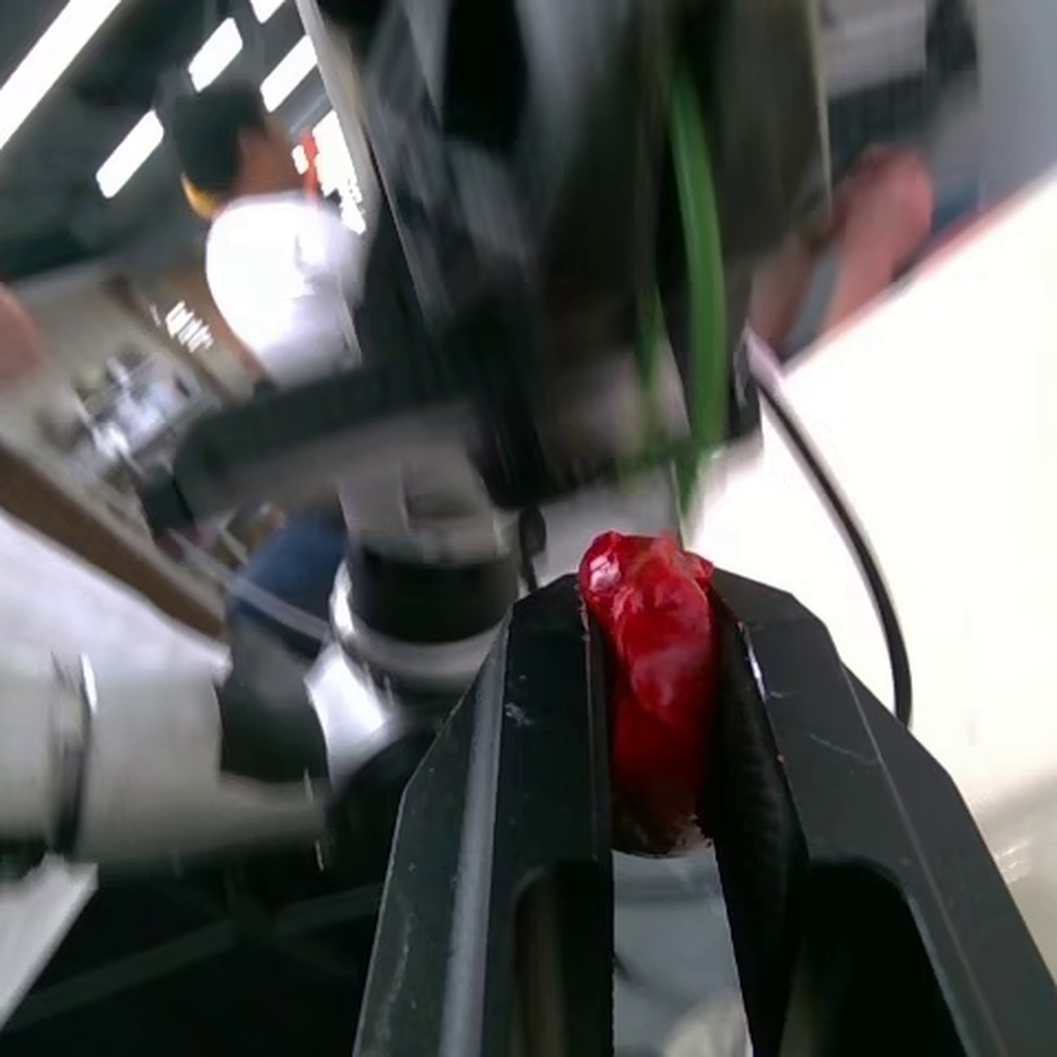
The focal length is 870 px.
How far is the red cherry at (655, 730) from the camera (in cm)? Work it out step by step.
Physical span ≈ 2.9 cm
Edges: (643, 535), (664, 852)
Span in the image = √((664 − 643)² + (852 − 535)²) = 318 px
Distance = focal length × physical span / span in the image = 870 × 2.9 / 318 = 7.9 cm
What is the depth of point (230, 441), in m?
0.118
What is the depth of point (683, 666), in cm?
7.4
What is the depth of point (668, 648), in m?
0.074
